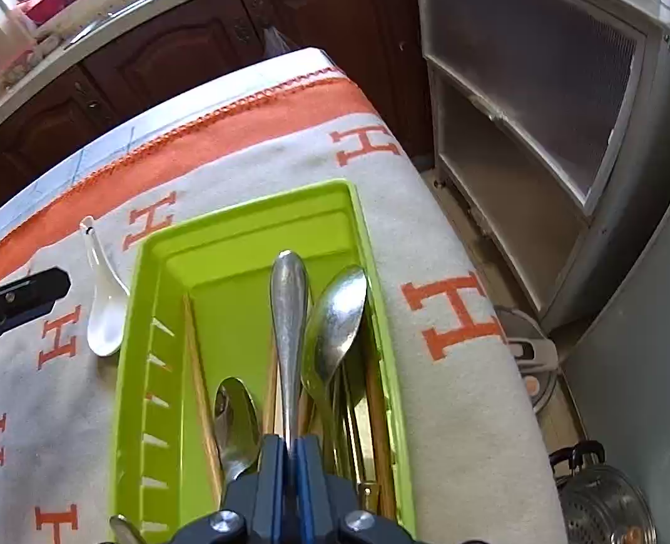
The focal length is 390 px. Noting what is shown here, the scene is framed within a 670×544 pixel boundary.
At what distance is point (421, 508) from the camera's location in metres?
0.133

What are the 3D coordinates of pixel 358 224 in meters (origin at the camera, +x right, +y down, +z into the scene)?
(0.010, -0.021, 0.165)

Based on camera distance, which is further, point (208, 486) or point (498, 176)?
point (498, 176)

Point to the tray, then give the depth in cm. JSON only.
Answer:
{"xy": [249, 216], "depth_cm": 19.2}

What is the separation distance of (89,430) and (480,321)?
0.230 meters

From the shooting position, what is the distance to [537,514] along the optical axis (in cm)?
12.1

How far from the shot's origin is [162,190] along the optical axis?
294 millimetres

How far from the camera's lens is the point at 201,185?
0.284 m

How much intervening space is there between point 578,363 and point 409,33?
81.2 cm

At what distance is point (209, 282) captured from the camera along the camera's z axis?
21.7 cm

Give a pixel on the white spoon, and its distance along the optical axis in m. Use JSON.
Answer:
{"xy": [106, 316], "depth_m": 0.223}

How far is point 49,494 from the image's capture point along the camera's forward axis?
0.159 m

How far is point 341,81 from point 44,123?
763 millimetres

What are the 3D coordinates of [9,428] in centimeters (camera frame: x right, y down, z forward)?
(-24.4, 10.6, 19.2)

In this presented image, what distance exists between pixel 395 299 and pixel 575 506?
0.510 m

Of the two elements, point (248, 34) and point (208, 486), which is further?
point (248, 34)

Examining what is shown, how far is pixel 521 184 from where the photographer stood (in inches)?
26.73

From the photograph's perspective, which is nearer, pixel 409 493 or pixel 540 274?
pixel 409 493

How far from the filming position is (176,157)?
320mm
